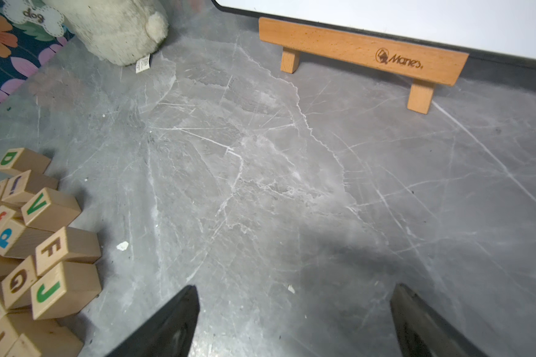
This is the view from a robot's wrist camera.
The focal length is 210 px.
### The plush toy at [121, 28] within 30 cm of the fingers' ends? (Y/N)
N.

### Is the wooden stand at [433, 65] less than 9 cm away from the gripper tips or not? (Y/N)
N.

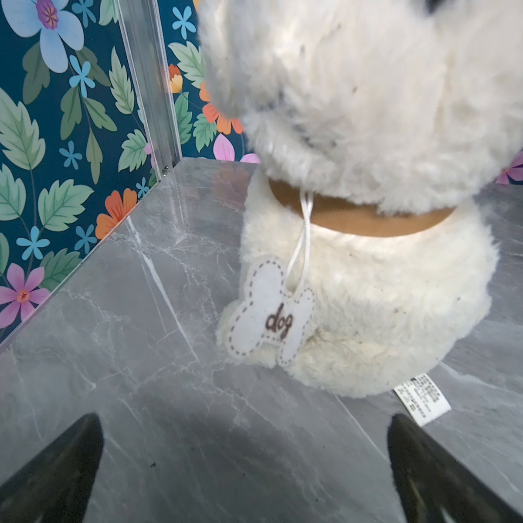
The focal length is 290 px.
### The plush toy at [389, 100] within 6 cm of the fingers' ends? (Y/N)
N.

